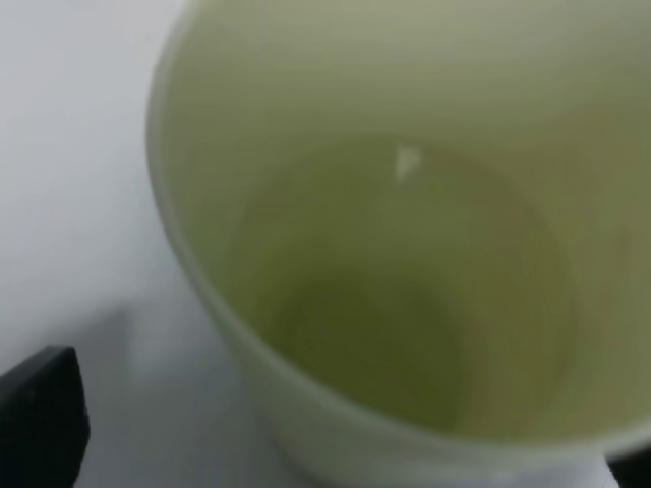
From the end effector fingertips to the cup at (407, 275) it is 49 millimetres.
